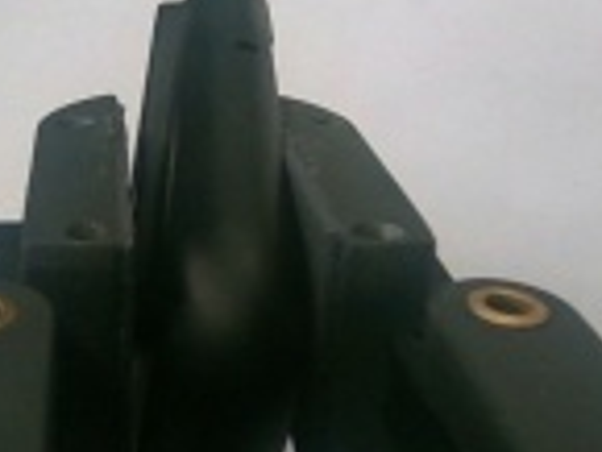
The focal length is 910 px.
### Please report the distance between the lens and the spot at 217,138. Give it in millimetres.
98

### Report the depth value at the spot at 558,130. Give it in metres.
0.243

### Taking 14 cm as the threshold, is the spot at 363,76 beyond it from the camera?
yes

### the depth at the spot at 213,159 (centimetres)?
9.6

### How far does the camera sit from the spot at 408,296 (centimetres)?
8.4

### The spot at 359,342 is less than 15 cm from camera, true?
yes

